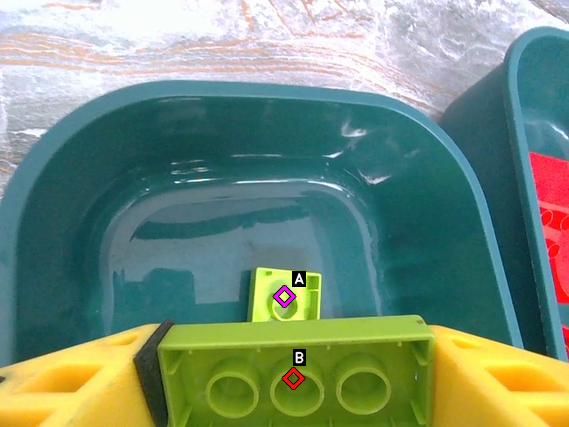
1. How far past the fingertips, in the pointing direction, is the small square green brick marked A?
6 cm
